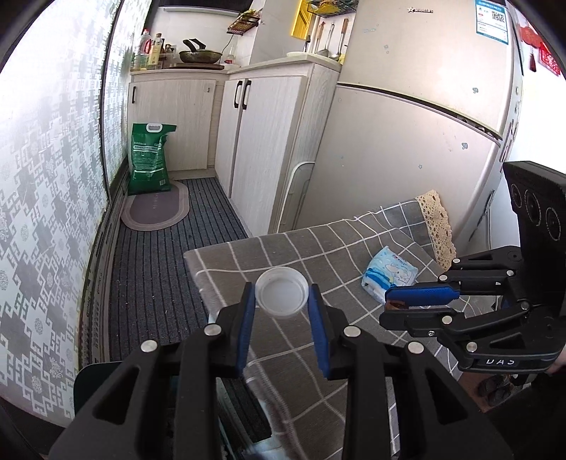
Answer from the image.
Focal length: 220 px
From the viewpoint of this photo, the surface at (333, 90) is 48.0 centimeters away.
Straight-line distance, the surface at (161, 212) to the surface at (341, 254): 100.4 centimeters.
In this image, the depth of the surface at (238, 99) is roughly 80.3 centimeters.
Of the pair the surface at (161, 212) and the surface at (323, 88), the one farther out is the surface at (161, 212).
Seen from the camera, the surface at (254, 221) lies at a depth of 81.7 centimeters.
The distance separating the surface at (238, 99) and the surface at (254, 221) is roughly 54.2 centimeters.
